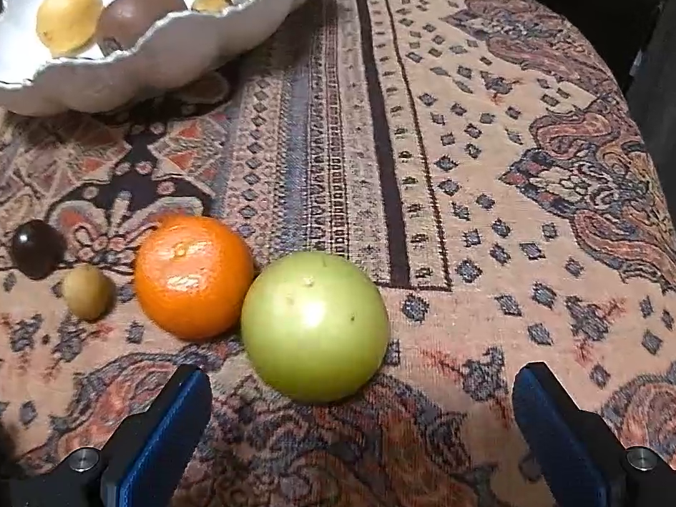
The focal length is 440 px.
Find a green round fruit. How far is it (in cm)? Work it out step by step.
Location: (312, 323)
Endpoints: (280, 258), (348, 395)
Size in pixels = √((348 - 280)² + (395 - 258)²) = 153 px
True size ≈ 4.7 cm
Depth = focal length × true size / size in pixels = 440 × 4.7 / 153 = 13.5 cm
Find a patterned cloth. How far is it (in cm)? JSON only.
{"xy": [428, 126], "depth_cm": 22.4}
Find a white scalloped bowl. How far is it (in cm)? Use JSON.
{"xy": [11, 65], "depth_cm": 23.0}
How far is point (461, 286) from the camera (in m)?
0.172
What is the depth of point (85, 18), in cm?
25.3
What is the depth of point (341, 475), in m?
0.133
